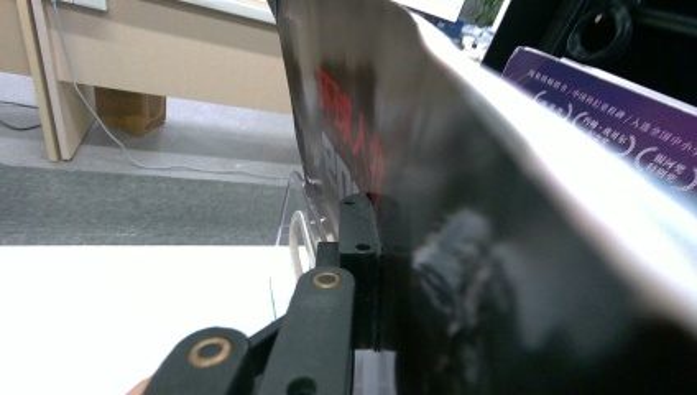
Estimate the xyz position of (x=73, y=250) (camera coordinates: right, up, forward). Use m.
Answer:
(-0.249, -0.048, 0.321)

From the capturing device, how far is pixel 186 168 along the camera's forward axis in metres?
1.575

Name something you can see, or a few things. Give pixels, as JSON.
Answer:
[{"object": "clear bookend", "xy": [298, 224]}, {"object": "glossy dark cover", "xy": [495, 247]}]

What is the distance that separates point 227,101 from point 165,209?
19.06 inches

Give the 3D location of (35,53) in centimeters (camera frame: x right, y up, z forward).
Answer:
(-100.5, 46.3, 113.9)

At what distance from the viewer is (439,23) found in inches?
71.35

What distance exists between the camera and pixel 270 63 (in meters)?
1.369

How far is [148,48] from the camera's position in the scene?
1.226 metres

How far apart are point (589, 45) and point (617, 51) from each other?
8.8 cm

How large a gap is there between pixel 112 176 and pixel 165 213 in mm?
289

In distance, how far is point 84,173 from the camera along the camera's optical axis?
1353 mm

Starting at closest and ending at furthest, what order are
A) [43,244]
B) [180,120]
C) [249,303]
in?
[249,303] < [43,244] < [180,120]

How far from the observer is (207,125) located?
194.1 cm

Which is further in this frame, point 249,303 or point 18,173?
point 18,173

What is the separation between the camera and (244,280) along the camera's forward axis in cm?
34.8

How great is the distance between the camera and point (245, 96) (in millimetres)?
1425

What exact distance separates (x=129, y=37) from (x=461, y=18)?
1.537 metres
